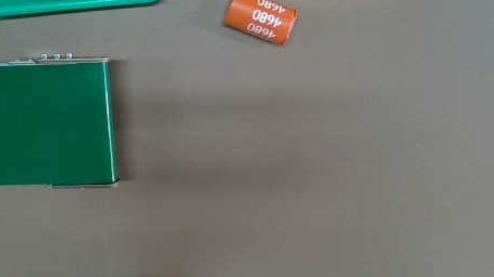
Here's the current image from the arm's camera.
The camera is 22.1 in above the work surface.
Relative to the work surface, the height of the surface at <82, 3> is 0.8 in.
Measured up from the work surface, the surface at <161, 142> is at 0.0 in.
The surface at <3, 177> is 3.0 in above the work surface.
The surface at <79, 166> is 2.8 in above the work surface.
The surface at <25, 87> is 2.8 in above the work surface.
